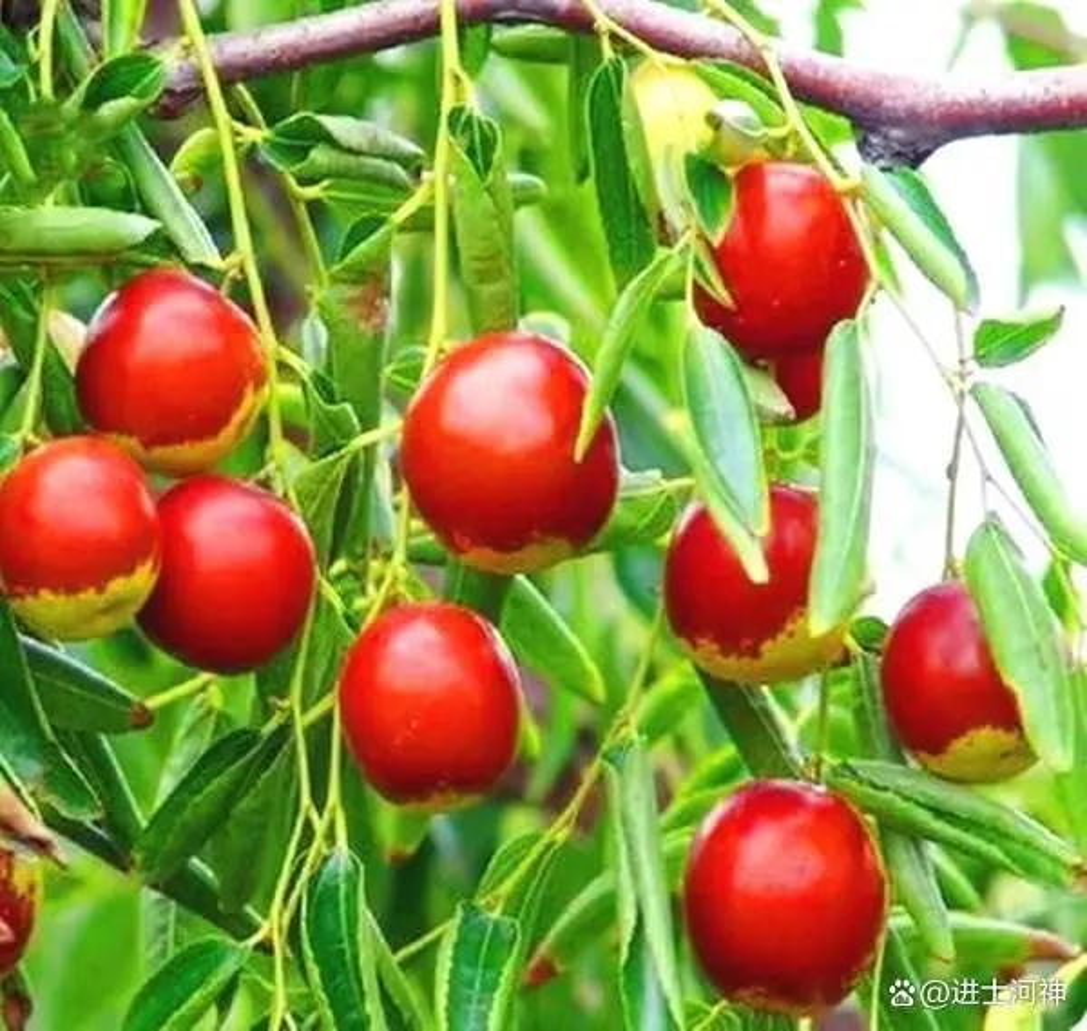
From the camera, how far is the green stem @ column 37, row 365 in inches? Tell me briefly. Estimated at 28.6 in.
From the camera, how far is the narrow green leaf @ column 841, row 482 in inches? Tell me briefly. Estimated at 26.7 in.
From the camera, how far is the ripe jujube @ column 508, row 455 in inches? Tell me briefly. Estimated at 27.4 in.
